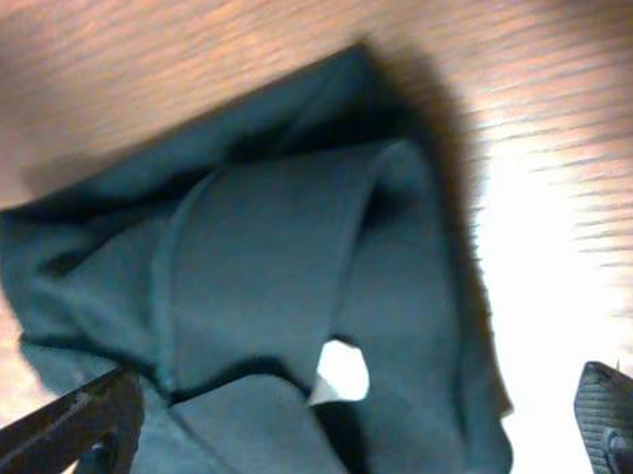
What's the camera's distance to the spot at (406, 338) (mm)? Answer: It's 150 mm away.
What's the distance from my viewpoint to the spot at (357, 208) (mm)? Answer: 131 mm, roughly.
I'd like the distance from the camera to the spot at (264, 32). [mm] Answer: It's 157 mm away.
